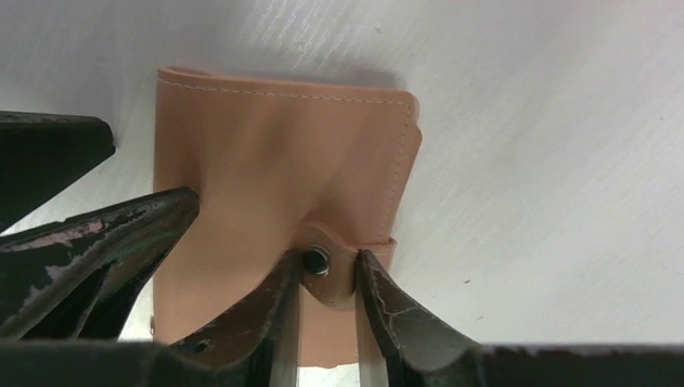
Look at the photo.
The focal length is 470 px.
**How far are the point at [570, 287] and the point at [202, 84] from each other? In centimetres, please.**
approximately 16 cm

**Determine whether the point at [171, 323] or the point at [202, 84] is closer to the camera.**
the point at [202, 84]

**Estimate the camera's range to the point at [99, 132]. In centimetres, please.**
approximately 13 cm

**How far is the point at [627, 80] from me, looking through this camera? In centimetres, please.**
approximately 15 cm

